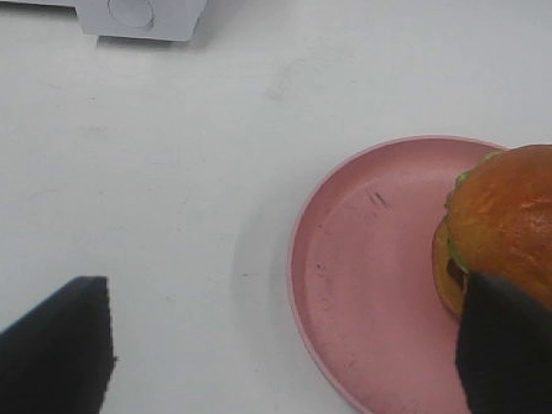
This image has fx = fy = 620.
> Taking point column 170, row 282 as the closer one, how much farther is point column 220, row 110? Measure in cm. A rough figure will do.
9 centimeters.
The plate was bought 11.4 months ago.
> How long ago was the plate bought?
11.4 months ago
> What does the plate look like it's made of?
Probably plastic
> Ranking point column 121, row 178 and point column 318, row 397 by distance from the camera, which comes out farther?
Point column 121, row 178.
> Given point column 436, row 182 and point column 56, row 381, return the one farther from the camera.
Point column 436, row 182.
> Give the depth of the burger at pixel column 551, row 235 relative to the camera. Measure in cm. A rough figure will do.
27 centimeters.
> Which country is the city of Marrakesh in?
Marrakesh is in Morocco.
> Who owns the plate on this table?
I can't tell from the photo.
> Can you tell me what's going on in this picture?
A burger sits on a round pink plate on a pale surface, with part of a grey object at the top left and dark gripper fingers at the bottom edge.
